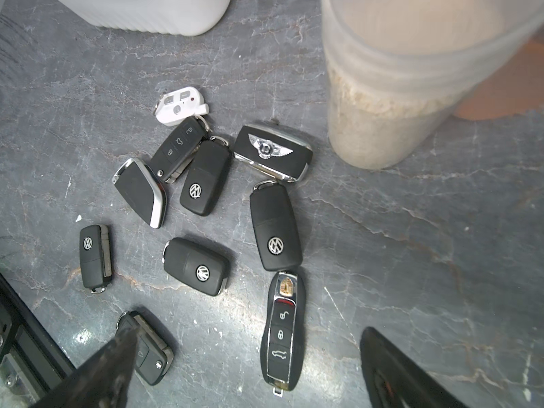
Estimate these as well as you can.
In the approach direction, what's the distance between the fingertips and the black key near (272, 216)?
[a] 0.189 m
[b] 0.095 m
b
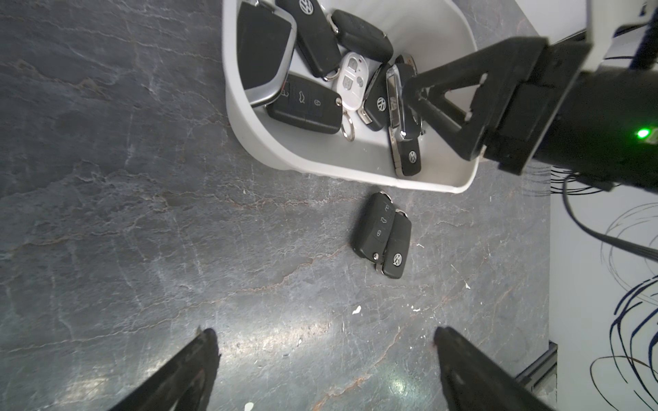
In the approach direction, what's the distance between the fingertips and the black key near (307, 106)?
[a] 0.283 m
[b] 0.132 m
b
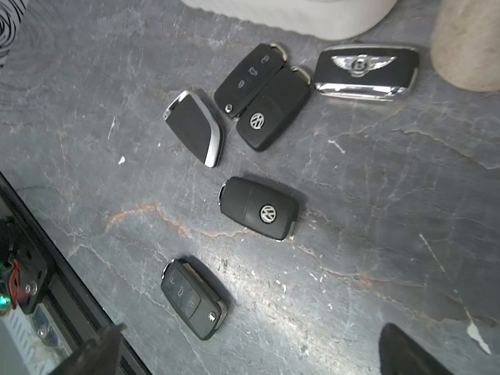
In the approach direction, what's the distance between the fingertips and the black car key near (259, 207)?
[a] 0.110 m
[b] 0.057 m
a
